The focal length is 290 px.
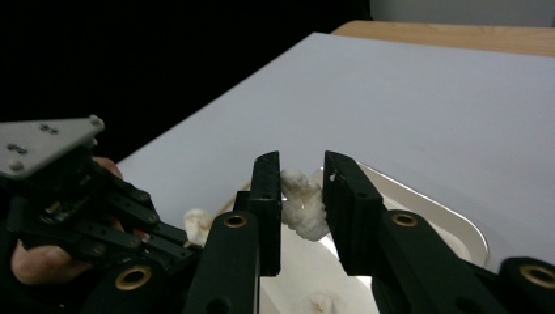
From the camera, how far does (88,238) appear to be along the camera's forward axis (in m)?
0.188

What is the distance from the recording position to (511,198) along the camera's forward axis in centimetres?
20.7

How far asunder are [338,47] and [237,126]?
0.234 metres

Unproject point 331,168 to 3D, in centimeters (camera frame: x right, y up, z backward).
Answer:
(1.8, -0.4, -9.5)

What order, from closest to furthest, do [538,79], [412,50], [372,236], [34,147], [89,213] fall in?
1. [372,236]
2. [34,147]
3. [89,213]
4. [538,79]
5. [412,50]

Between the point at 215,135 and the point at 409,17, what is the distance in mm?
1020

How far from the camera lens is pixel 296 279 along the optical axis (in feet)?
0.734

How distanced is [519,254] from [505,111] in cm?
14.7

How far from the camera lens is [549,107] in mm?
250

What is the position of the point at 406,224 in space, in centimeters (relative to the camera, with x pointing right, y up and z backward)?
(3.1, -1.6, -6.8)

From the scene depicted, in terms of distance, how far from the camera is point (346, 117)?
0.351 meters

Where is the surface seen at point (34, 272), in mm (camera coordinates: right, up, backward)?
(-155, -75, -181)

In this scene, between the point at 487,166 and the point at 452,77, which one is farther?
the point at 452,77

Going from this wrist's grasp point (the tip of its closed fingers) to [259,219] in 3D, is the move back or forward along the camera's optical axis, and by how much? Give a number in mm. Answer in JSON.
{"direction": "back", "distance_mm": 37}

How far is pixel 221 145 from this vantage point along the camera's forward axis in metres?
0.414

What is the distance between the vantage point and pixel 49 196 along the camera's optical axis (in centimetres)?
17.3

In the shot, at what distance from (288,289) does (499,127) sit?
0.768 feet

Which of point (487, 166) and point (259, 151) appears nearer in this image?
point (487, 166)

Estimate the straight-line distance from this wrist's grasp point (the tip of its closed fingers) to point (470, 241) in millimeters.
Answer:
150

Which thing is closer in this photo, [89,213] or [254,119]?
[89,213]

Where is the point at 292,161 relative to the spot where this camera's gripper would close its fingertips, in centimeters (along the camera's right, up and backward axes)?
(0.9, 0.1, -21.9)

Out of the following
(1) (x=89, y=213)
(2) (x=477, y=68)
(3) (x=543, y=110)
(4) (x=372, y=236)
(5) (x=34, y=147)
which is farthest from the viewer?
(2) (x=477, y=68)

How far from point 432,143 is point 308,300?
18.4 cm

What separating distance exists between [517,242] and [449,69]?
0.749ft

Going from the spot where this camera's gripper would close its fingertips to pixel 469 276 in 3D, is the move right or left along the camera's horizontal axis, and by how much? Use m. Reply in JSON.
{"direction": "right", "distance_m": 0.026}

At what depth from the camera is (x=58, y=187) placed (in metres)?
0.175

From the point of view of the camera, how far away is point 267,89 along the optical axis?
49.1cm
